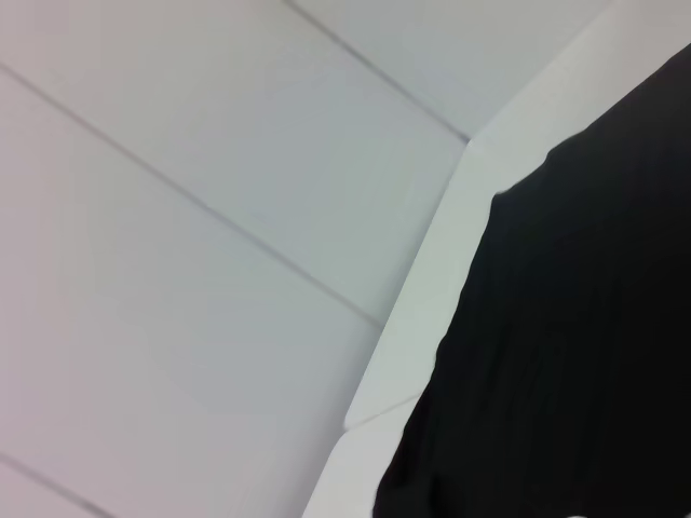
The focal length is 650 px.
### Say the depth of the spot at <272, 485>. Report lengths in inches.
33.2 inches.

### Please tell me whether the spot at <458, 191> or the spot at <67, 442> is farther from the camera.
The spot at <458, 191>.

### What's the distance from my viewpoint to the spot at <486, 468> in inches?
18.5 inches.

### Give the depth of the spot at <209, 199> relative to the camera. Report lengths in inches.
36.6 inches.

